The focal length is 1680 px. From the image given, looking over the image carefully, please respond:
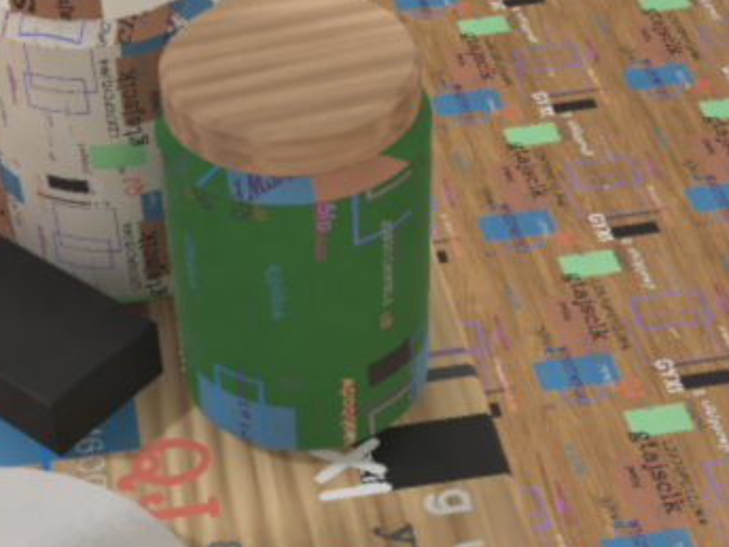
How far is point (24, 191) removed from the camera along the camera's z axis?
523 millimetres

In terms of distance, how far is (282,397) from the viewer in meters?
0.48

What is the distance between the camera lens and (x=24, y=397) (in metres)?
0.49

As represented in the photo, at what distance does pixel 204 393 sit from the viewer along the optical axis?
49.4cm

